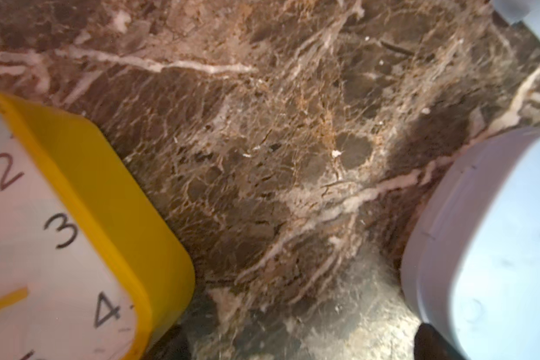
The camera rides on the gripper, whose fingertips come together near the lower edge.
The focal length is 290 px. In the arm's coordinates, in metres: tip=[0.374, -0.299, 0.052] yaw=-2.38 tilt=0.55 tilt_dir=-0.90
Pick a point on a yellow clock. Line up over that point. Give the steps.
Yellow clock: at (40, 267)
Going straight down, the gripper lands at: (294, 302)
Offset right in the image ≈ -0.085 m
Offset up in the image ≈ 0.021 m
Image right, in the arm's axes = (cos(yaw), sin(yaw)) = (cos(-2.38), sin(-2.38)) = (-0.724, -0.690)
Image up, in the arm's axes = (-sin(yaw), cos(yaw)) = (0.690, -0.724)
Move = offset right × image right + offset up × image up = -0.085 × (-0.724, -0.690) + 0.021 × (0.690, -0.724) = (0.076, 0.043) m
Target = tip + move = (0.374, -0.299) + (0.076, 0.043) = (0.450, -0.256) m
Distance to move = √(0.076² + 0.043²) = 0.087 m
Already lined up (within 0.02 m)? 0.087 ≥ 0.02, so no
